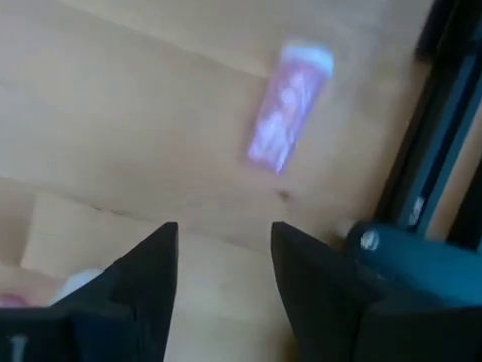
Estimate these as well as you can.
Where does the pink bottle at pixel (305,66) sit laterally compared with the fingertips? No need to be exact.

right 5 cm

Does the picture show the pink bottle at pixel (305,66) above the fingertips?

yes

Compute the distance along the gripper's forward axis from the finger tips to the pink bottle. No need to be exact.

9 cm

